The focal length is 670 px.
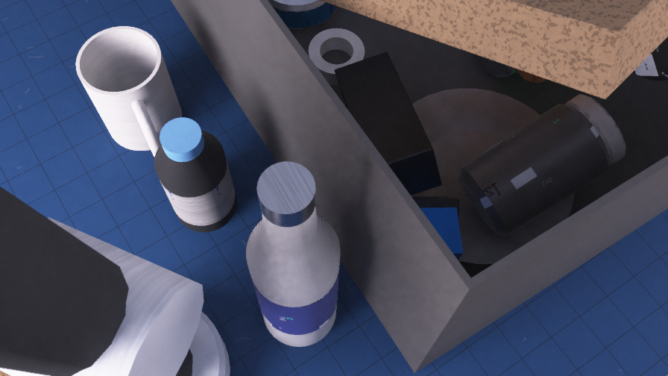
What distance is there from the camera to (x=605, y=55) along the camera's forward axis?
327 mm

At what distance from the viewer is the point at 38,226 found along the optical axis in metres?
0.251

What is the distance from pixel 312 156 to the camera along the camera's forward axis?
48.5 centimetres

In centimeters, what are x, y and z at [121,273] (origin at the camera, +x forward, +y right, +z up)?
(34.6, -10.9, -4.4)

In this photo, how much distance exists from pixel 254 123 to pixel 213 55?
0.078 meters

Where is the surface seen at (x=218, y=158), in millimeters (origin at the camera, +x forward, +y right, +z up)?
(513, -88, 22)

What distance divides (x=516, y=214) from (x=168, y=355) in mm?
288

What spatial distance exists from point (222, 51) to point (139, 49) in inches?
2.86

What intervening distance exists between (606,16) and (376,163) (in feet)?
0.445

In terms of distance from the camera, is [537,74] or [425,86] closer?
[537,74]

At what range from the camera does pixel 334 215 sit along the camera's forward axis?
20.23 inches

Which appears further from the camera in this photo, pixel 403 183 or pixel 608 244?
pixel 608 244

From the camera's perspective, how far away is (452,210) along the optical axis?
0.504m

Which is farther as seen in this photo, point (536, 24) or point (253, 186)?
point (253, 186)

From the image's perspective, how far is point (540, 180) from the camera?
1.706ft

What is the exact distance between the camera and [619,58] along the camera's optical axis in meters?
0.332

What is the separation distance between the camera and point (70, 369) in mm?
319
